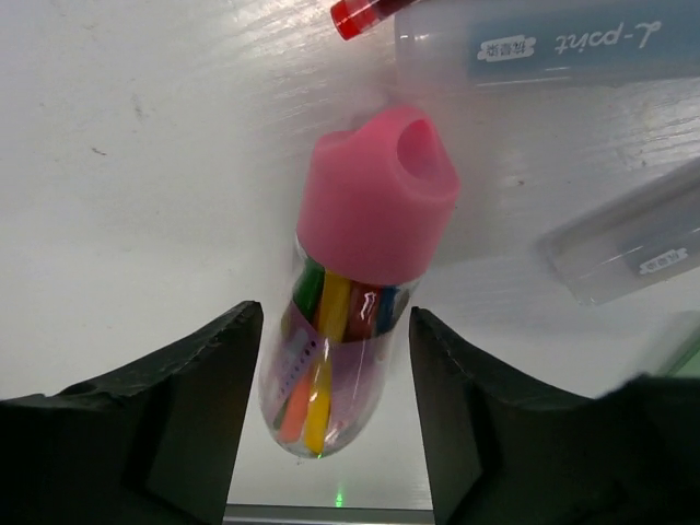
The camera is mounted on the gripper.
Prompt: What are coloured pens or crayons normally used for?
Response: They are normally used for drawing and colouring.

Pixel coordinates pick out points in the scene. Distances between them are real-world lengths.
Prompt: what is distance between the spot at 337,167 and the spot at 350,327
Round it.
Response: ~5 centimetres

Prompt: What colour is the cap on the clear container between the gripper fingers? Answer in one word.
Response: Pink

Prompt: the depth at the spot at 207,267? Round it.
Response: ~18 centimetres

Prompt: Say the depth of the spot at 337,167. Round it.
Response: ~11 centimetres

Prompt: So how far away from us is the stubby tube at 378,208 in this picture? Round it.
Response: ~11 centimetres

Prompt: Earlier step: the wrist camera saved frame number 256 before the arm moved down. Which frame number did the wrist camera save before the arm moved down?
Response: It saved frame number 256.

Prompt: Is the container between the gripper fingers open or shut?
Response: It is shut, with its cap on.

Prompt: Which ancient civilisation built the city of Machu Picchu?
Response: The Inca civilisation built Machu Picchu.

